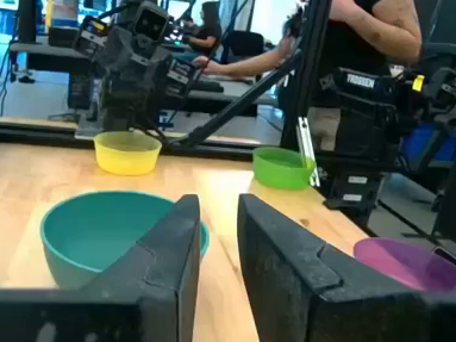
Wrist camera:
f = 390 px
Input: If someone blew on the purple bowl @ (x=423, y=271) from the side facing the middle of the photo, which way would it drift in the image, right or left?
Output: right
Input: If the blue bowl @ (x=94, y=225) were shoved to the left across the picture, would it head toward the middle or the edge?
Output: the edge
